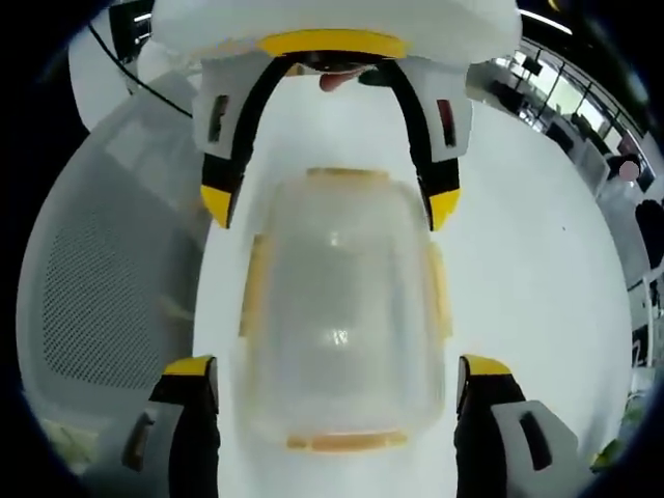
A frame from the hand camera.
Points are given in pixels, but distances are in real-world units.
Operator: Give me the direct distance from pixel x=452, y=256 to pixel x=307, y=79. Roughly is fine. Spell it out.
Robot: Five hundred eighteen millimetres
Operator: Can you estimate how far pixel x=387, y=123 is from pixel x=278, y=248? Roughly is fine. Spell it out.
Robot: Two hundred seventy-nine millimetres
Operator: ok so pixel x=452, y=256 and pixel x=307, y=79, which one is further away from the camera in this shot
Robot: Pixel x=307, y=79
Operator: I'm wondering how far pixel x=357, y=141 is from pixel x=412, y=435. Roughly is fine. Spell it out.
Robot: Three hundred fifty-five millimetres
